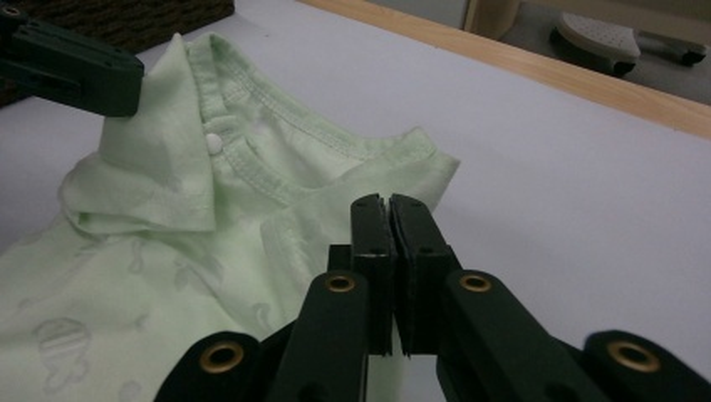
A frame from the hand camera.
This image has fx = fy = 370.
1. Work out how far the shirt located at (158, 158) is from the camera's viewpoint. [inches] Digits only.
6.5
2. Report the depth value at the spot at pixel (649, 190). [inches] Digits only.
8.8
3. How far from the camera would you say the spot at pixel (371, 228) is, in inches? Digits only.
3.3
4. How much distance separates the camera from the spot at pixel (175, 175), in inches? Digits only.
6.6
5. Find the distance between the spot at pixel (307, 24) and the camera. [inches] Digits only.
14.9
